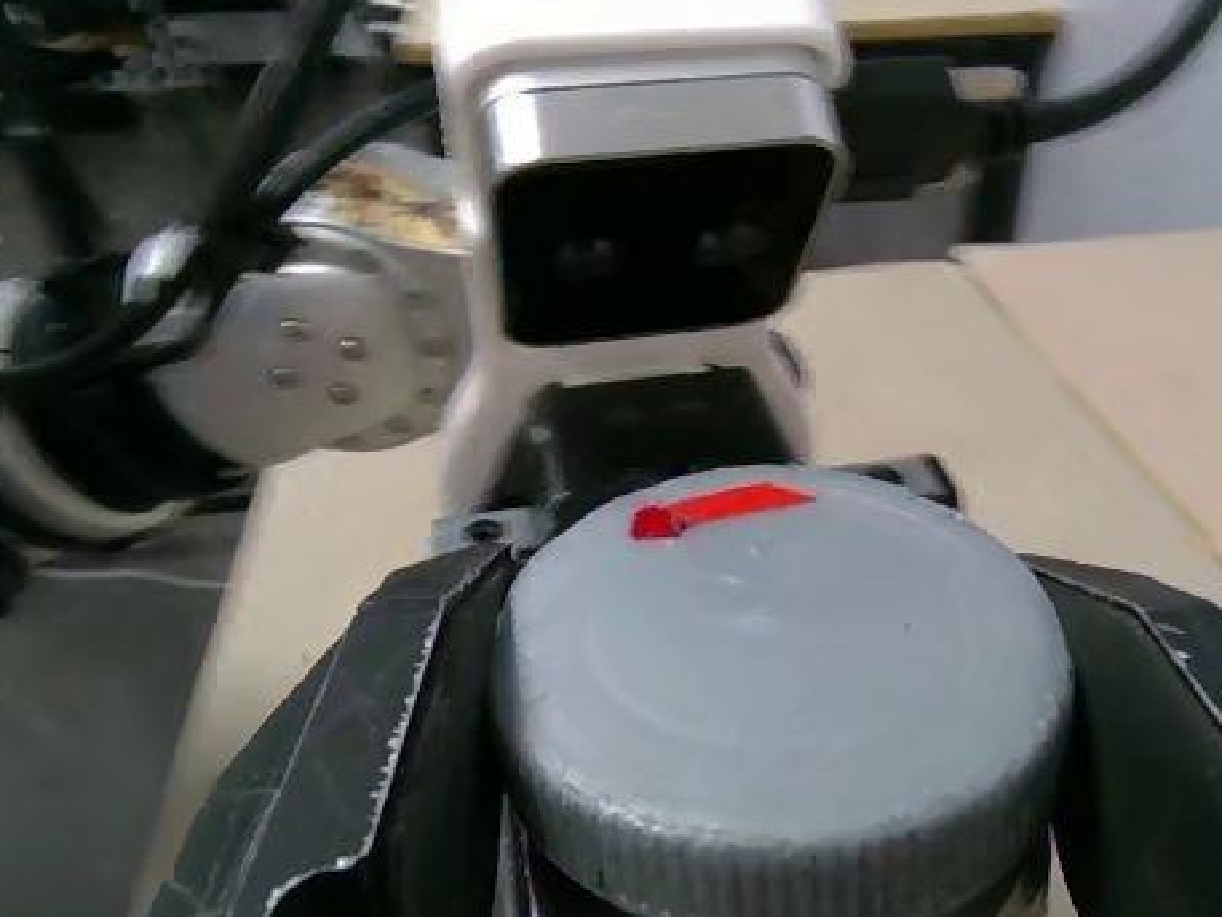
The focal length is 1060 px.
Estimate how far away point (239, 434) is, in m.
0.242
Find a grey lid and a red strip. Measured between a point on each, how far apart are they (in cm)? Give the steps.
Grey lid: pixel (779, 723), depth ≈ 7.7 cm
Red strip: pixel (653, 519), depth ≈ 9.8 cm
Difference in the image plane ≈ 1.7 cm
Depth difference = 9.8 − 7.7 = 2.1 cm
Distance = √(difference in the image plane² + depth difference²) = √(1.7² + 2.1²) = 2.7 cm
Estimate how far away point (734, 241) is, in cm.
13.6
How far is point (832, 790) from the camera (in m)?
0.072
